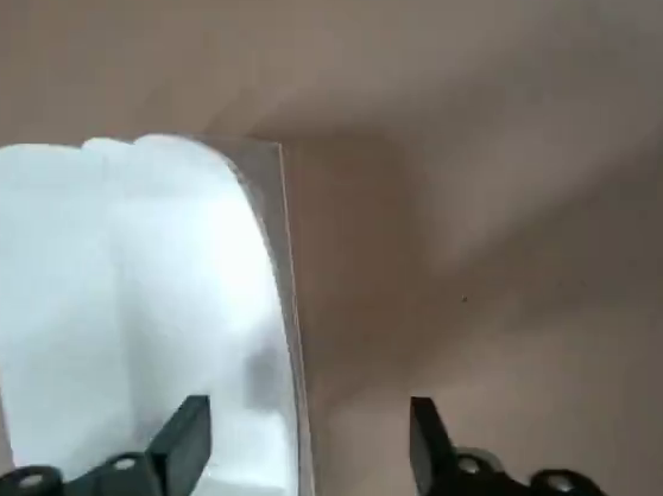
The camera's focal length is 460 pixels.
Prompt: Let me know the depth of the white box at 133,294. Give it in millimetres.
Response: 162

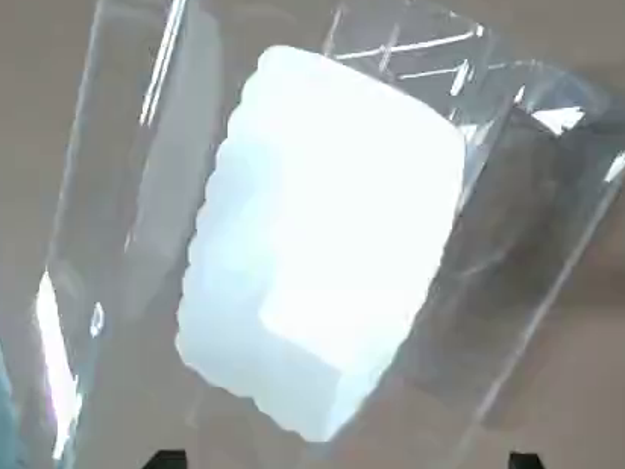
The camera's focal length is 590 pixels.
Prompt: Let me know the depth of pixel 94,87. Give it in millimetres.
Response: 528

